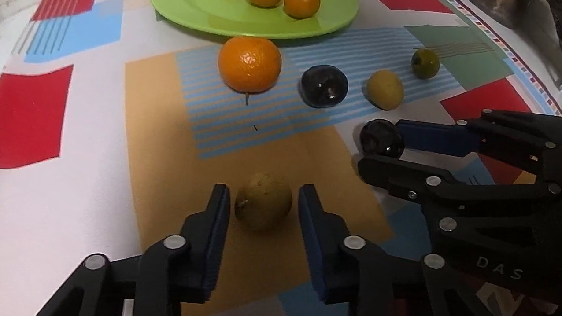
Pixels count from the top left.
To approach the dark plum from the side facing the green fruit at column 426, row 62, do I come in from the left or right, in the camera view?
1. right
2. left

1

Would it be wrong to deny that the brownish-yellow fruit at column 264, row 207 is to the left of the green fruit at column 426, row 62, from the camera's perspective?
1. no
2. yes

2

If a tracker's offset is estimated x minus true x (rightward positive), and it put the estimate on the yellow fruit at column 385, row 89 when the truth was the brownish-yellow fruit at column 264, row 207, is the offset negative or positive?
1. negative
2. positive

2

Would the brownish-yellow fruit at column 264, row 207 take up more of the picture if it were relocated to the dark plum's position?
1. yes
2. no

2

